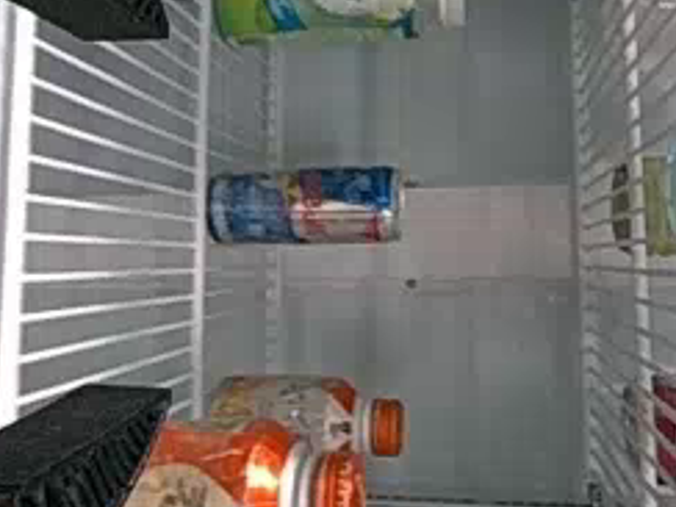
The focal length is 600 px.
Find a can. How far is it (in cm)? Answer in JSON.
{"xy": [311, 206], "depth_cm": 39.5}
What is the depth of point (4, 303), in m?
0.23
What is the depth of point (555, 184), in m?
0.54
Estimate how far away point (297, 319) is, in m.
0.57
